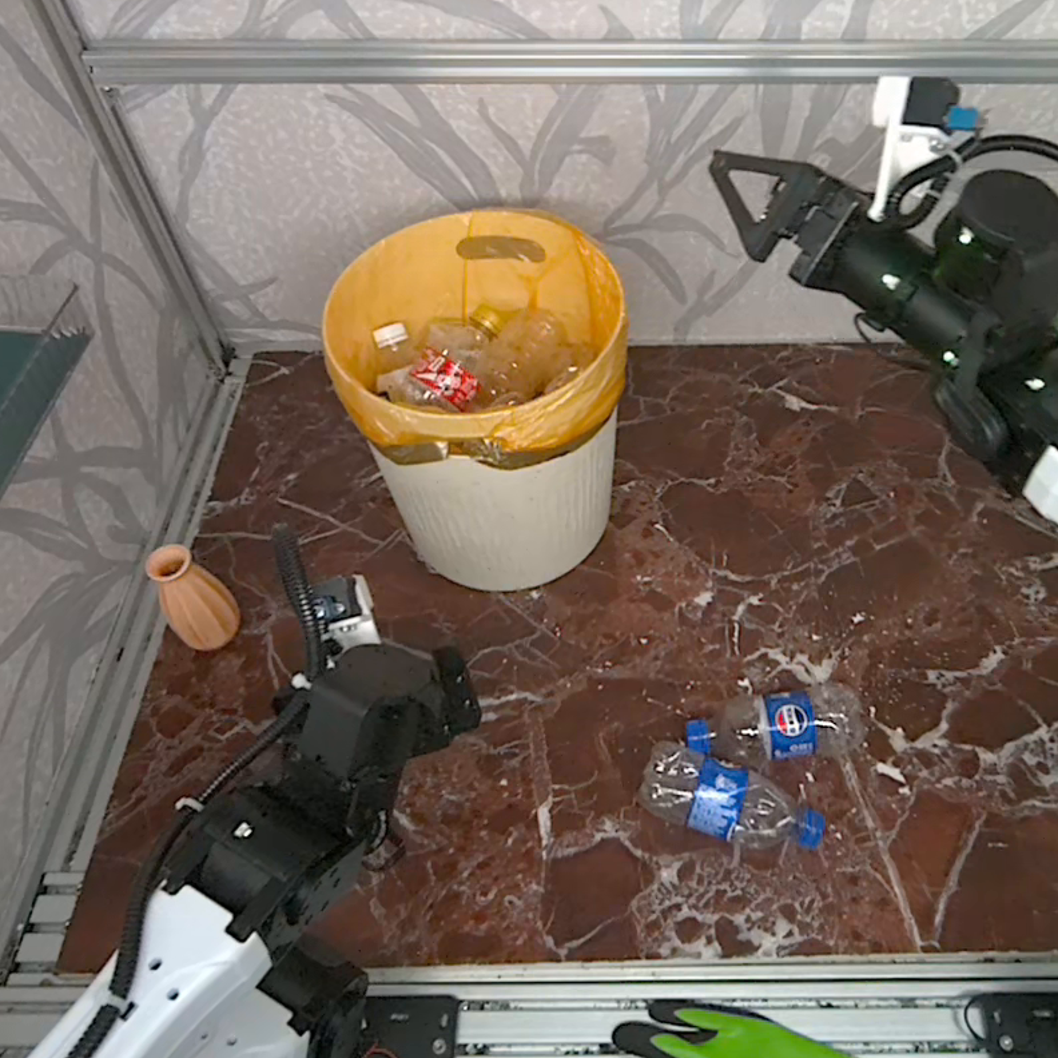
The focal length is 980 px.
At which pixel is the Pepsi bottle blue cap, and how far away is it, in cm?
(774, 726), 86.2 cm
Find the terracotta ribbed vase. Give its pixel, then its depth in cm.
(193, 604), 90.6 cm
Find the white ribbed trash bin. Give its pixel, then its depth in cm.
(500, 526), 90.5 cm
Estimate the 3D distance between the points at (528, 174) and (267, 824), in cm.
74.2
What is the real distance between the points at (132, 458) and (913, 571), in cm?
86.8
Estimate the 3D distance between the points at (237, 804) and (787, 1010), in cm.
47.8
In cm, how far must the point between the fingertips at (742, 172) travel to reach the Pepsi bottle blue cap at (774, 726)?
47.6
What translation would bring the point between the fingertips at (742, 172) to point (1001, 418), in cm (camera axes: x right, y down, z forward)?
13.4, 17.1, -12.1
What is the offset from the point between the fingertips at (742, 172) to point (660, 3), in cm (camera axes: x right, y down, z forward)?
-5.2, -23.3, 26.5
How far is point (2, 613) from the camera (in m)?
0.877
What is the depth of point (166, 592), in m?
0.898
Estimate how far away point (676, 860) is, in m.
0.846
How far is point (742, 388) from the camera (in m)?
1.194
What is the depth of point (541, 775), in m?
0.887
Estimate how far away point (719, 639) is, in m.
0.981
